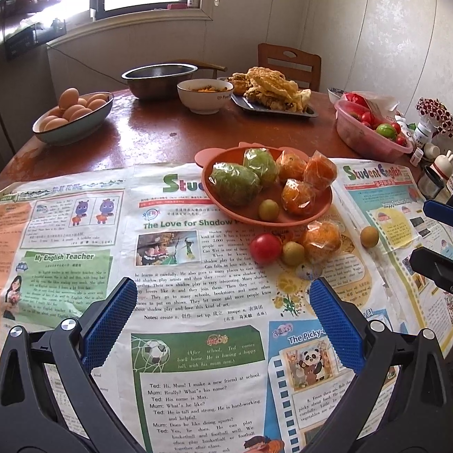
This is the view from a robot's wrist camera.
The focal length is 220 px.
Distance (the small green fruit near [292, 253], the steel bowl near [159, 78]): 41.9 centimetres
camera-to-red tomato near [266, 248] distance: 18.2 centimetres
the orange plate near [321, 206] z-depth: 22.3 centimetres
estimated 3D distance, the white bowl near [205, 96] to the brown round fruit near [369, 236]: 34.0 centimetres
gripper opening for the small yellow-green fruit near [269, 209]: 2.4 centimetres
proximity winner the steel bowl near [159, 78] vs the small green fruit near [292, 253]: the small green fruit
